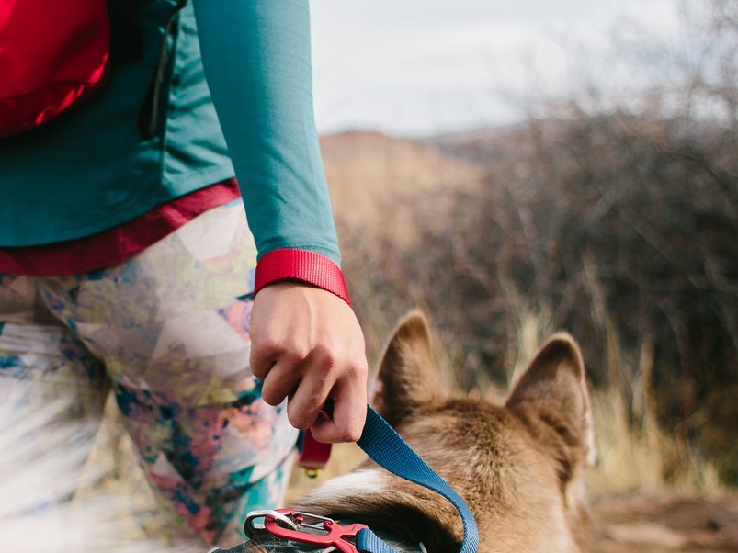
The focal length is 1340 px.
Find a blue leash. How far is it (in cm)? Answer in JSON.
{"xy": [422, 476], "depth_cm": 104.9}
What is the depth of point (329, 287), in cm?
97.9
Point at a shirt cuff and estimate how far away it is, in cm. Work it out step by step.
Position in the image: (300, 271)
Endpoints: (258, 264), (345, 279)
Size in pixels = sqrt((345 - 258)^2 + (279 - 264)^2) = 88 px
True size ≈ 6.5 cm
Distance from the camera = focal length * true size / size in pixels = 1340 * 6.5 / 88 = 99.0 cm
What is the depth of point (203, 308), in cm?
117.5
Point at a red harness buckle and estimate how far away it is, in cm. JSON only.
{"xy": [317, 540], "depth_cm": 102.1}
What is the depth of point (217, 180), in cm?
118.2
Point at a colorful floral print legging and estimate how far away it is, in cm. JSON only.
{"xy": [133, 359], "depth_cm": 119.6}
